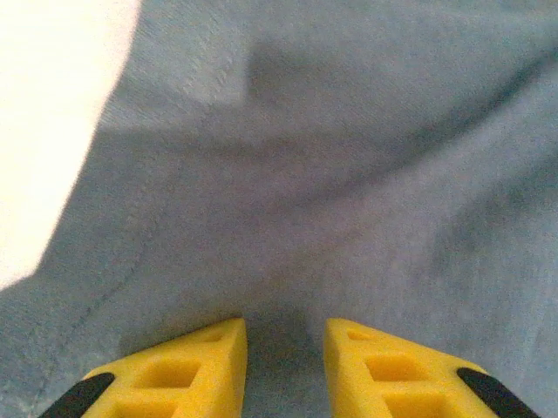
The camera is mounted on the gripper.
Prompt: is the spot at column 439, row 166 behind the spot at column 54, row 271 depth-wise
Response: Yes

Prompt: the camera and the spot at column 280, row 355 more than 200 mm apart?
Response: No

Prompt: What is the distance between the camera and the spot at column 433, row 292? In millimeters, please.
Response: 111 mm

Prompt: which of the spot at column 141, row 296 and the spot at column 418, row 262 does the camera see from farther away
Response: The spot at column 418, row 262

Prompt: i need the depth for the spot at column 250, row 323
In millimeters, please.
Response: 95 mm

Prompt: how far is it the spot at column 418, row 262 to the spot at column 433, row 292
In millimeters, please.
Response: 11 mm

